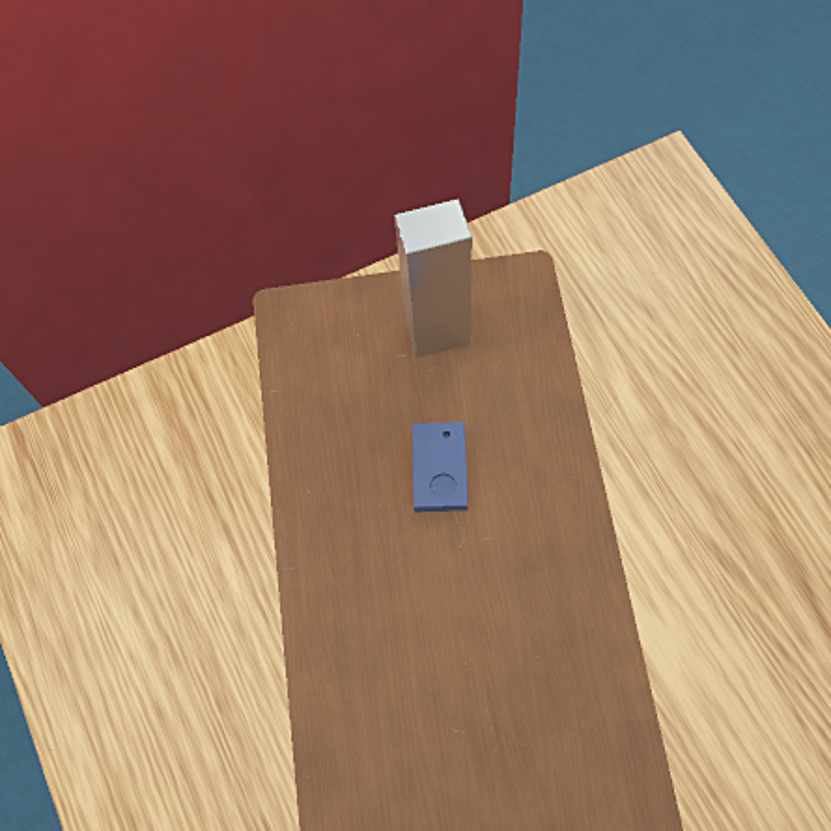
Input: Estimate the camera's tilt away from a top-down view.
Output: 25 deg.
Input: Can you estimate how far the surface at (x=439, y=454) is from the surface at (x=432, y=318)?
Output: 0.107 m.
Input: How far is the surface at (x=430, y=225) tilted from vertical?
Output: 90 deg.
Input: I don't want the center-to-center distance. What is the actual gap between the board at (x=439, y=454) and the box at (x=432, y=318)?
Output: 0.065 m.
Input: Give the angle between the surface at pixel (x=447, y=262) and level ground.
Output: 90 deg.
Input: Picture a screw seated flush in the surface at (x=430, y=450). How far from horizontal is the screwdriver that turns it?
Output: 90 deg.
